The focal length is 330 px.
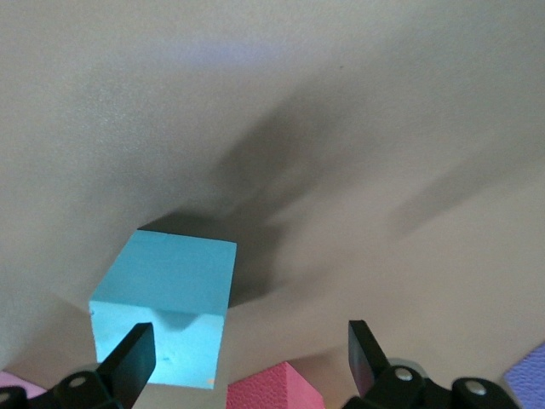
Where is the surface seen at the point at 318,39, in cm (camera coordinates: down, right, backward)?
(-7.5, 2.0, -14.7)

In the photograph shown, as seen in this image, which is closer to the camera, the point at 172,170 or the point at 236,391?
the point at 172,170

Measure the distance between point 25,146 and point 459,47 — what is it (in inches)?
8.70

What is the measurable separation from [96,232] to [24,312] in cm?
9.8

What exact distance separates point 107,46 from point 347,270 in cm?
18.0

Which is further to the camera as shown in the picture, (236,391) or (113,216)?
(236,391)

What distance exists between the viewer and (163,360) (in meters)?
0.166

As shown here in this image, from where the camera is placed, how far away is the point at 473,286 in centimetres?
22.0

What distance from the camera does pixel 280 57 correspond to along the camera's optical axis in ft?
0.496

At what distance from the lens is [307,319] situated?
0.774ft

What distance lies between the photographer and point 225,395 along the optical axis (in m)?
0.282

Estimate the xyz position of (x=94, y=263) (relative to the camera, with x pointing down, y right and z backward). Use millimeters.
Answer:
(37, -116, -211)

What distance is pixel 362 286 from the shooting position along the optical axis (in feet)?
0.721

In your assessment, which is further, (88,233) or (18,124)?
(88,233)

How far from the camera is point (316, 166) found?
17.8 cm

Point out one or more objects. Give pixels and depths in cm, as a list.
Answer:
- crimson red block [273,388]: 24.8 cm
- light blue block [167,308]: 15.3 cm

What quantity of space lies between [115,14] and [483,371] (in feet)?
1.137

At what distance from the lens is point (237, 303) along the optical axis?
22.8 centimetres
